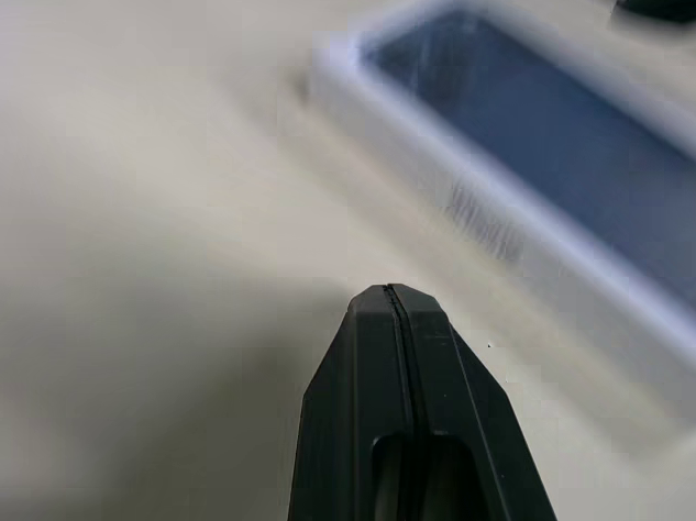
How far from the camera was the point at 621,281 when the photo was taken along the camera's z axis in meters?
0.129

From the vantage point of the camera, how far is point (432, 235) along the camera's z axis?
15.4 cm

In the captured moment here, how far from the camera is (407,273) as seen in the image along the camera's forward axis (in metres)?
0.143

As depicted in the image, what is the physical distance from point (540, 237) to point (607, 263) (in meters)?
0.021

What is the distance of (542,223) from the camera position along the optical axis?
13.8 cm

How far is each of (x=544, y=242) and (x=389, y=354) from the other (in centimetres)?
9.2

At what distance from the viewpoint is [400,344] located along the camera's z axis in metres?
0.069

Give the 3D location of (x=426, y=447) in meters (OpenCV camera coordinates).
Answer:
(0.010, 0.025, 0.057)

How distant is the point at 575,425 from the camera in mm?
126

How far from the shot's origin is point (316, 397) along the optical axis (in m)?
0.064

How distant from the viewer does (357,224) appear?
15.1 centimetres

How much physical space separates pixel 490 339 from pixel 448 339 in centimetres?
7.1

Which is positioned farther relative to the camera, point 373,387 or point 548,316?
point 548,316

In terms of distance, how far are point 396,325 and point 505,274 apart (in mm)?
90

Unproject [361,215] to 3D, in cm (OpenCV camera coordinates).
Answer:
(0.5, -1.6, 15.4)

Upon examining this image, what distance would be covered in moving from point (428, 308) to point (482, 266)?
80 mm

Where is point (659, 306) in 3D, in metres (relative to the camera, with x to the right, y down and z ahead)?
(0.092, 0.014, 0.126)

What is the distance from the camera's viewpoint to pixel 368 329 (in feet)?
0.232

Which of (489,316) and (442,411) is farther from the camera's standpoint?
(489,316)

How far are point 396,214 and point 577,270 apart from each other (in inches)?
2.43

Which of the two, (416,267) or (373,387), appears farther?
(416,267)
